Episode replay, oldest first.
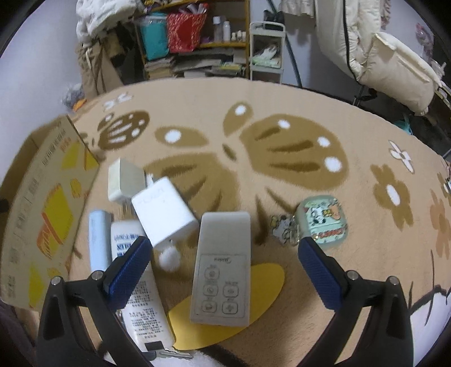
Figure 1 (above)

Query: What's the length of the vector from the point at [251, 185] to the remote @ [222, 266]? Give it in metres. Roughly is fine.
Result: approximately 0.10 metres
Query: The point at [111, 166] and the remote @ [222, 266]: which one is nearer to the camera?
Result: the remote @ [222, 266]
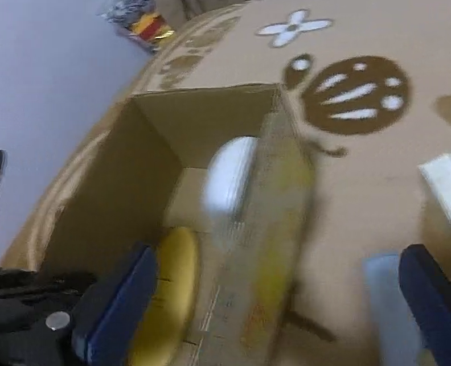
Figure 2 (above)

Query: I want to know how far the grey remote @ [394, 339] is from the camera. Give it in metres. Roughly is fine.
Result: approximately 0.19 metres
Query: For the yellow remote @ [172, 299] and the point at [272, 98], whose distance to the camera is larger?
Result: the yellow remote @ [172, 299]
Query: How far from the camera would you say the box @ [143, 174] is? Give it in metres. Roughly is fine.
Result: approximately 0.32 metres
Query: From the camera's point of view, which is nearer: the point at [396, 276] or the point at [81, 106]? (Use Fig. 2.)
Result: the point at [396, 276]
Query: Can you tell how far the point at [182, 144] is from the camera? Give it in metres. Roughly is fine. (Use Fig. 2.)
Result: approximately 0.34 metres
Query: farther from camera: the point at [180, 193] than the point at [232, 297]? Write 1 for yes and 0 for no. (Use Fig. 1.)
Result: 1
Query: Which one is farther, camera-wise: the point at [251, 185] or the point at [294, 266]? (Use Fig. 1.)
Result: the point at [251, 185]
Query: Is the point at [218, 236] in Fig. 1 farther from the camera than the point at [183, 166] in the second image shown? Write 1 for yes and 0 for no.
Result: 0
